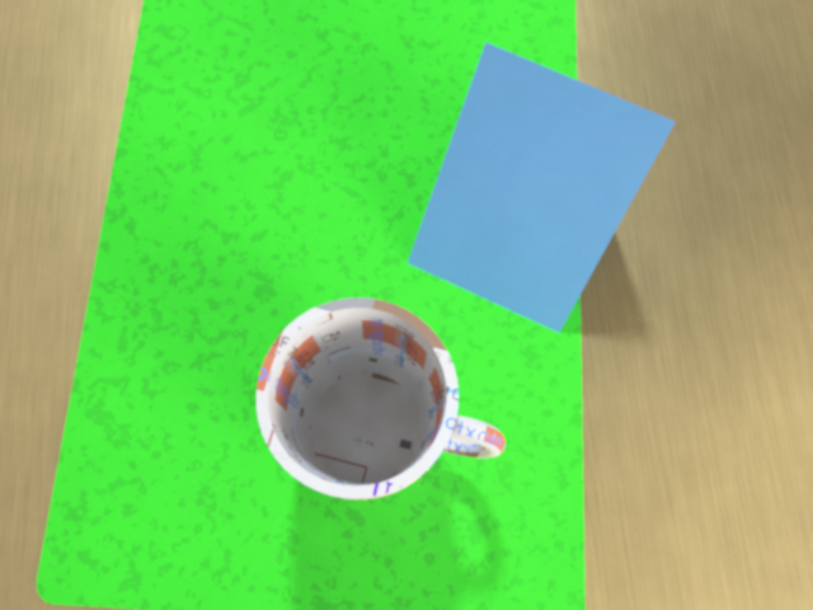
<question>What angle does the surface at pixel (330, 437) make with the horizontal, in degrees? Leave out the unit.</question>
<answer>0</answer>
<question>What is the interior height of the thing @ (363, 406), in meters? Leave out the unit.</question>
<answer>0.104</answer>
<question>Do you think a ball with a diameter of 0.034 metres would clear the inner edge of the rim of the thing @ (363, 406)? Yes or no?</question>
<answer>yes</answer>
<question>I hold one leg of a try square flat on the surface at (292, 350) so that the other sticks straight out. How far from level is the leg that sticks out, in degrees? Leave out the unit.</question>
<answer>1</answer>
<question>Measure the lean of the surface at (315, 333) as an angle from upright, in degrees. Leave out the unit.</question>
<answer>1</answer>
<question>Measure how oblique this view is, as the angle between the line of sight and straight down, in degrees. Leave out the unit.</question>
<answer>17</answer>
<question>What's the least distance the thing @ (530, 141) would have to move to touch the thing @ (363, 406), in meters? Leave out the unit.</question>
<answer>0.063</answer>
